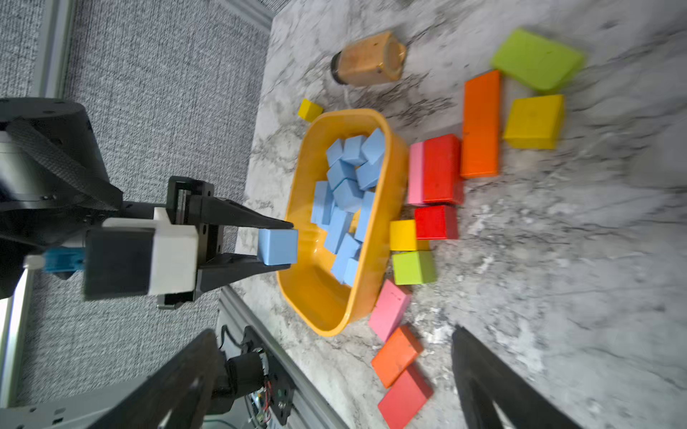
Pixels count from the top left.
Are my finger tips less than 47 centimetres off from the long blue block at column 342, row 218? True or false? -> True.
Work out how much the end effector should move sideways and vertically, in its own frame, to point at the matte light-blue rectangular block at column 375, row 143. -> Right by 1.7 inches, up by 1.1 inches.
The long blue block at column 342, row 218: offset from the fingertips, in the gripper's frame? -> Right by 0.3 inches, down by 3.1 inches, forward by 9.5 inches.
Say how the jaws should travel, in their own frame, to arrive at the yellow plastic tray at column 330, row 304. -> Left by 0.3 inches, down by 7.0 inches, forward by 7.2 inches.
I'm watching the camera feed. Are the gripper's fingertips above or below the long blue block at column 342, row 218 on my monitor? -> Below.
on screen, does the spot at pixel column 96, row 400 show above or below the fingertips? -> Below.
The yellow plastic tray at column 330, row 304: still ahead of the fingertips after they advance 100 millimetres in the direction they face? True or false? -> True.
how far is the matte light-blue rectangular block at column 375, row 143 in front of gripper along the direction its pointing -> 8.4 inches.
